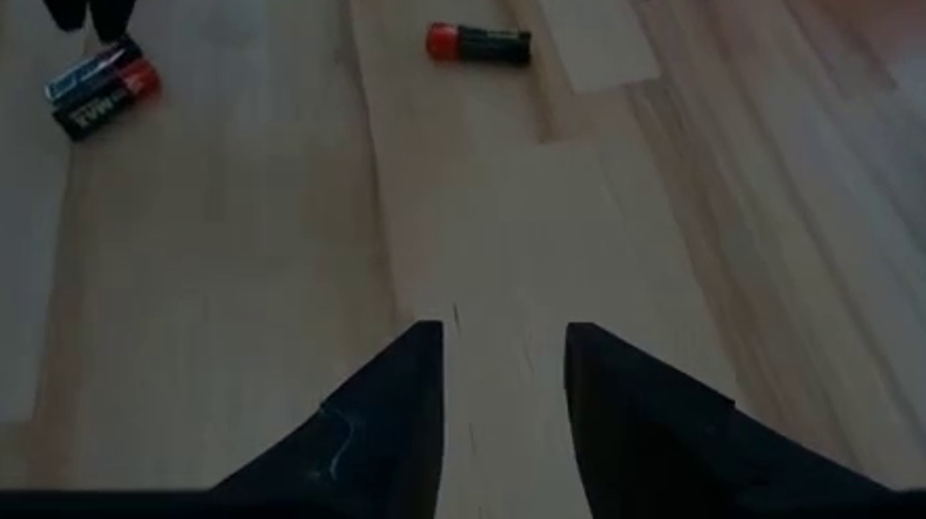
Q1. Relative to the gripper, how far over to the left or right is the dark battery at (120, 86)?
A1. 15.9 cm to the left

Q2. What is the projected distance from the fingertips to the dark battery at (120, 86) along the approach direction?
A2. 22.1 cm

